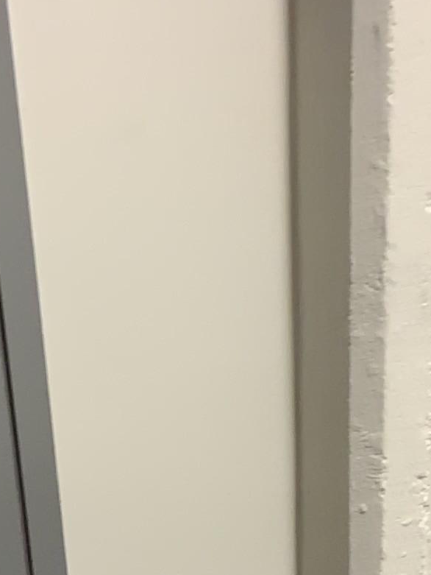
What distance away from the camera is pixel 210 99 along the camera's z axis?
108cm

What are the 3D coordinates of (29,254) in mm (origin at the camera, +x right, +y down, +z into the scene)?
(-164, -29, 1030)

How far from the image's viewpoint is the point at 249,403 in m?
1.19

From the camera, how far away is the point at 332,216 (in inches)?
44.4

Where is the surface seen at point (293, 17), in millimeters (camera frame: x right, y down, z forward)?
(70, -243, 1090)

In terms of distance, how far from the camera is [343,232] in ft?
3.63

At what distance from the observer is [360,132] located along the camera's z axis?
1.04 m

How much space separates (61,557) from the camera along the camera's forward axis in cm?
112

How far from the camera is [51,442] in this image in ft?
3.55

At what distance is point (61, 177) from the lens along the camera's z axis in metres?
1.03

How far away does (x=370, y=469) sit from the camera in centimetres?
114
